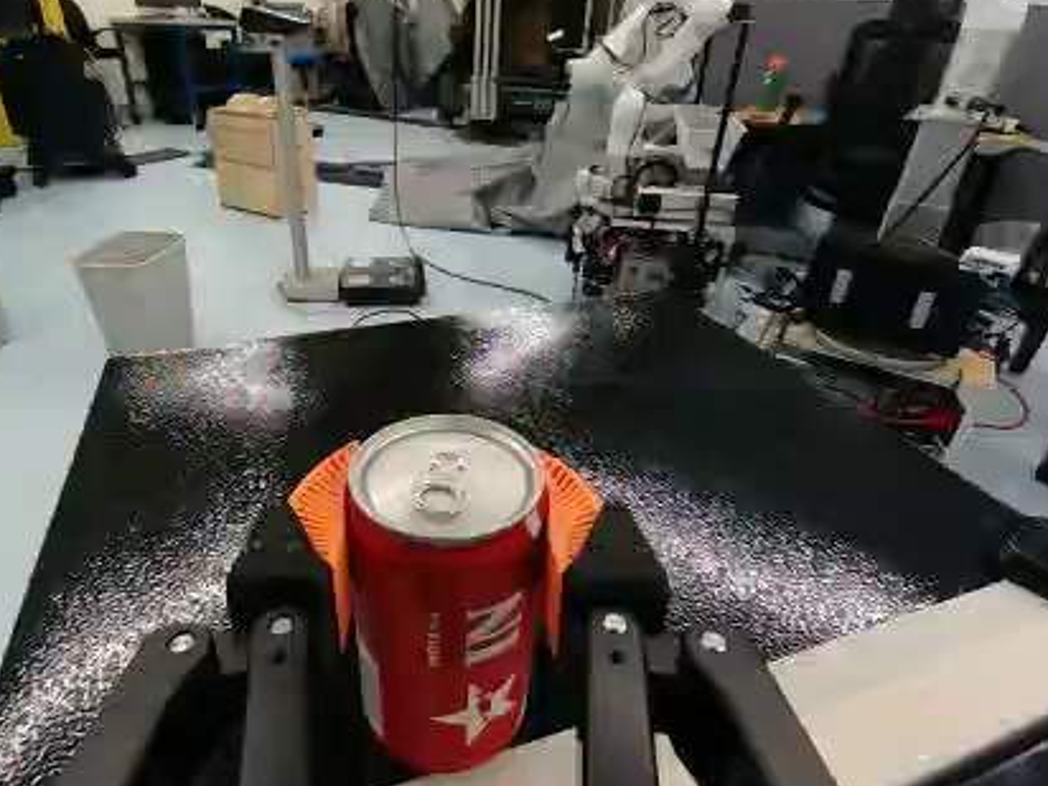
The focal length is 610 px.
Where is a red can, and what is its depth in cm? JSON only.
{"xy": [454, 616], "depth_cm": 15.8}
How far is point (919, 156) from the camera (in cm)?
148.6
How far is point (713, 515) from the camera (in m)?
0.308
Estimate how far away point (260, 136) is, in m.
3.311
